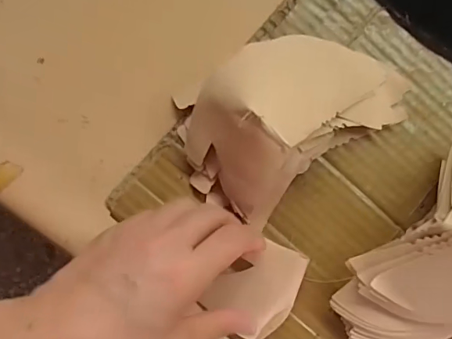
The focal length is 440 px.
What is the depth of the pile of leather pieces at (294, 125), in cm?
29.1
